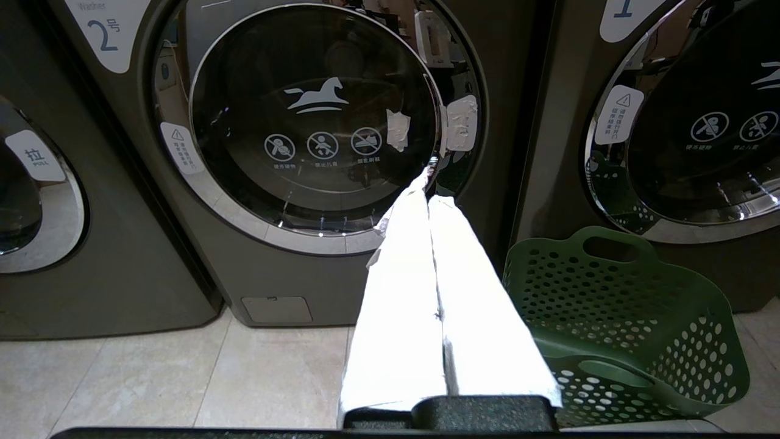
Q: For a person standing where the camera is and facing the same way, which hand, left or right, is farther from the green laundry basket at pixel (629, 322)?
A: left
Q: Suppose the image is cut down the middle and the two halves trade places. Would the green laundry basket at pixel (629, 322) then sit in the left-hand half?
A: yes
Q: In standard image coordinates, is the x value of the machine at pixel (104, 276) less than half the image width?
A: yes
